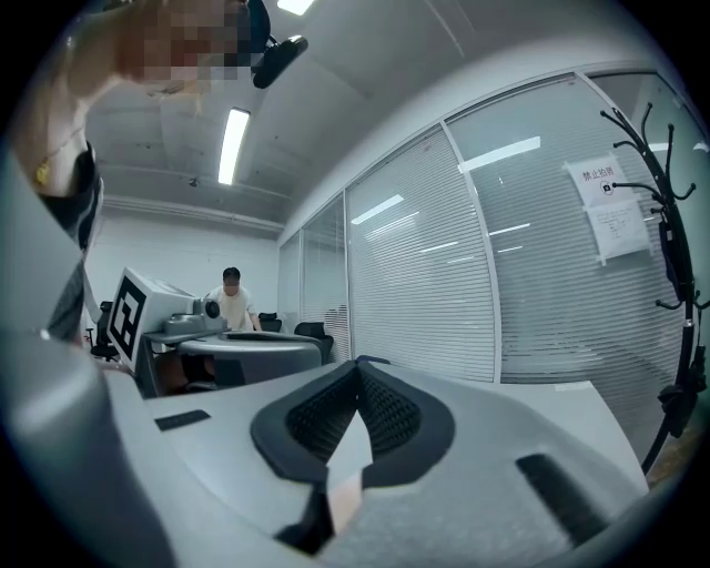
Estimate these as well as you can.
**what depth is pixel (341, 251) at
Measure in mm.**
Roughly 1581mm.

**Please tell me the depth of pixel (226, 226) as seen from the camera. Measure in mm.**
Roughly 2574mm.

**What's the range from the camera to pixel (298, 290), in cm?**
Roughly 224.8cm.

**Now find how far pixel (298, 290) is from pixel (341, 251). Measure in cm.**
Roughly 103.2cm.

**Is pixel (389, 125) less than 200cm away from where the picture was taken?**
Yes.

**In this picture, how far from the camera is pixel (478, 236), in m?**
Roughly 0.725m.

